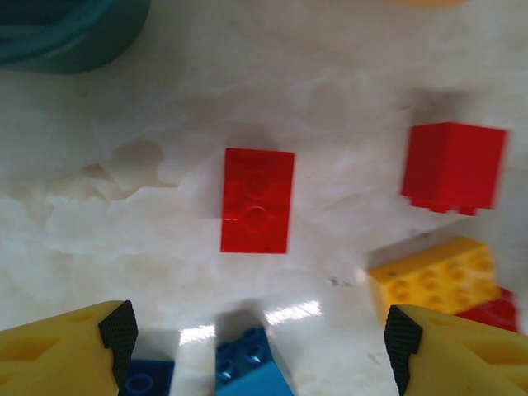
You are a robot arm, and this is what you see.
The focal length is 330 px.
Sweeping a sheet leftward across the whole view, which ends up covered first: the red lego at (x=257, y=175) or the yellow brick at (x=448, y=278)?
the yellow brick
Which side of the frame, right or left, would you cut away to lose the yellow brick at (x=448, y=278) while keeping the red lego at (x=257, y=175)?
right
